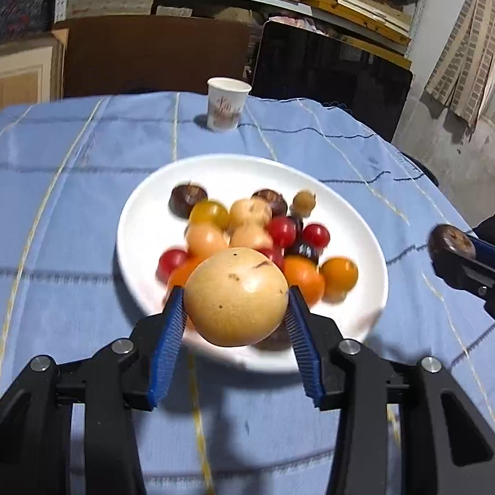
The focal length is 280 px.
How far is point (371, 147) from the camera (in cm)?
55.2
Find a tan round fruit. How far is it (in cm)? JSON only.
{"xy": [237, 296], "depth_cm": 9.9}
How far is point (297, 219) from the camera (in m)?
0.282
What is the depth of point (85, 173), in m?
0.319
